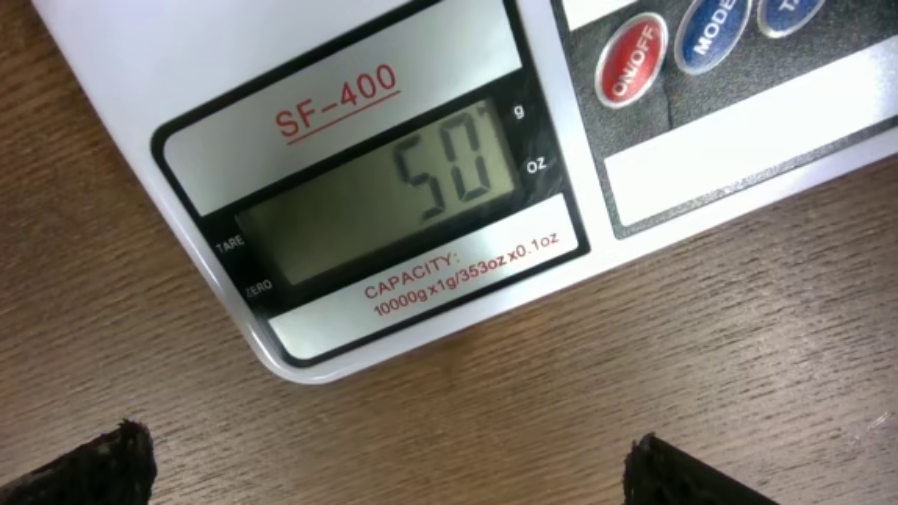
which direction should the robot hand go, and how much, to face the scale at 409,158 straight on

3 mm to the right and 51 mm up.

How far does the hand need to go straight ahead to be even with the scale at 409,158?

About 23 mm.

